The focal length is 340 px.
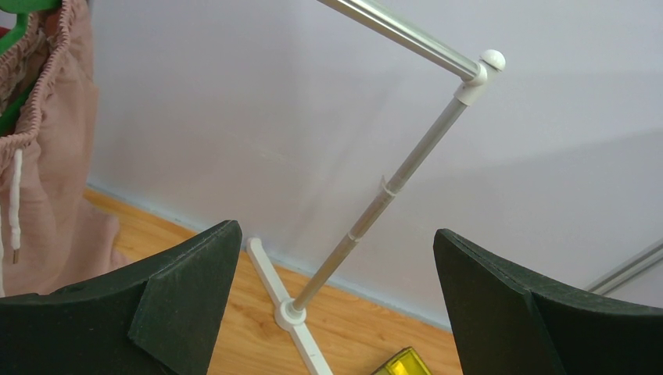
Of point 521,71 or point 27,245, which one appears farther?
point 521,71

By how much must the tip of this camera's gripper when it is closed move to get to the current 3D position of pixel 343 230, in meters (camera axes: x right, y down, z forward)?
(0.014, 0.067, 0.590)

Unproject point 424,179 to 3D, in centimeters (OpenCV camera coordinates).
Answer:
(17.2, -2.3, 66.9)

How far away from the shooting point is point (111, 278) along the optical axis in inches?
3.30

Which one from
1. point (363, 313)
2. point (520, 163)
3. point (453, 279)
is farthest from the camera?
point (363, 313)

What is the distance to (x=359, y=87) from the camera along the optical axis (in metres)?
0.57

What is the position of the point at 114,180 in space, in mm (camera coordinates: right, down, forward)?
(-439, -21, 658)

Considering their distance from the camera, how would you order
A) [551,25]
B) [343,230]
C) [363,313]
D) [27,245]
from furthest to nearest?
[363,313] → [343,230] → [551,25] → [27,245]

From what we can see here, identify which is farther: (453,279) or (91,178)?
(91,178)

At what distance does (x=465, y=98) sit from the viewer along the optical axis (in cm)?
39.5

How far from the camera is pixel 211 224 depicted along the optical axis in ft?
2.37

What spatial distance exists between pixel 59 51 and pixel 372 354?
0.71 metres

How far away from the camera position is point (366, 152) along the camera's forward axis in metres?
0.63

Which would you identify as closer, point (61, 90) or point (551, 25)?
point (61, 90)

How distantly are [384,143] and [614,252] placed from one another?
632 mm

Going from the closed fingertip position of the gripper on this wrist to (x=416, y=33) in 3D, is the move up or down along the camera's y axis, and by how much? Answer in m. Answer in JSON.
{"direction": "up", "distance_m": 0.162}

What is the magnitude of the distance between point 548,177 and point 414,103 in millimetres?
325

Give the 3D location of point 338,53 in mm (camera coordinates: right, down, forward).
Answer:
(1, -220, 538)

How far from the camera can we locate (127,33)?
0.51 meters

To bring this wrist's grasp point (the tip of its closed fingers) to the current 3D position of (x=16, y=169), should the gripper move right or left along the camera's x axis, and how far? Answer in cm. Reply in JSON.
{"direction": "left", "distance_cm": 22.4}

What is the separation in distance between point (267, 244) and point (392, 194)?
382 millimetres

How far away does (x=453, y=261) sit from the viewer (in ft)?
0.40

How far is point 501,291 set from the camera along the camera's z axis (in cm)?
8.6

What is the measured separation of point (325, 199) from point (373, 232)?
13.5 centimetres

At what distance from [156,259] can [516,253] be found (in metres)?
0.84

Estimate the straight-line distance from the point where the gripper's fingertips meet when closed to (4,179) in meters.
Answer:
0.25

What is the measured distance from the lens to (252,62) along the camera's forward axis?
542 mm
